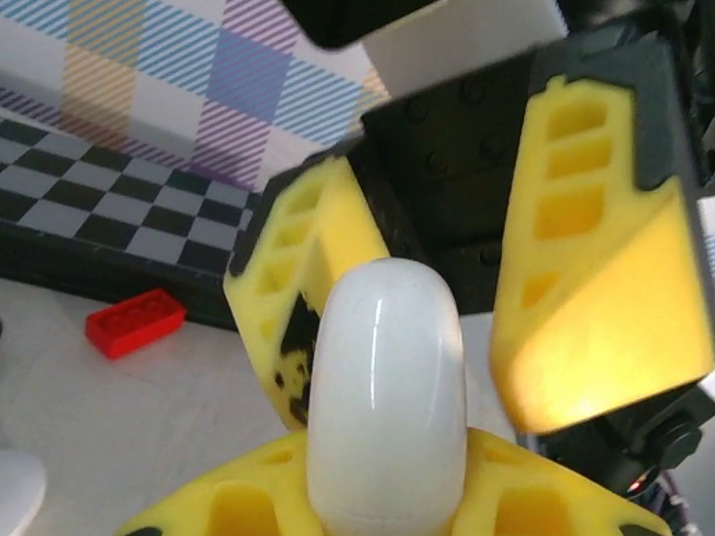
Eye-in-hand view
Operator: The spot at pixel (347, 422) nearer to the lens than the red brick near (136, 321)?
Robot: Yes
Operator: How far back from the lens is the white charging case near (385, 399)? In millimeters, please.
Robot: About 63 mm
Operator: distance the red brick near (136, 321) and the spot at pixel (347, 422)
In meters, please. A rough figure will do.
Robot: About 0.38 m
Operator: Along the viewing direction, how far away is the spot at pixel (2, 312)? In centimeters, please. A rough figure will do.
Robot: About 40 cm
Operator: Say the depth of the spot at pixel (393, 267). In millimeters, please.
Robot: About 75 mm
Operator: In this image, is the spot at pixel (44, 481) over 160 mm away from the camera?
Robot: Yes
